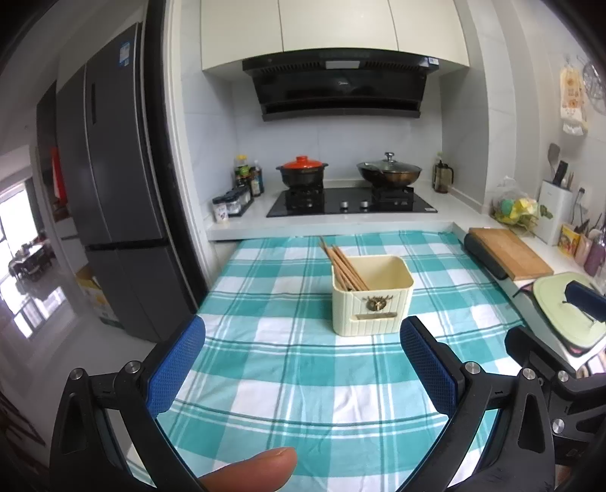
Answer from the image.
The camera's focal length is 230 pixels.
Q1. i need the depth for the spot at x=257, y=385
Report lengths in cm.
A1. I'd say 37.2 centimeters.

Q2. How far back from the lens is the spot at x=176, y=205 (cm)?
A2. Depth: 79.4 centimeters.

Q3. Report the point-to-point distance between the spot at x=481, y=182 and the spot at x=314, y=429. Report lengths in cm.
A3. They're about 112.9 centimeters apart.

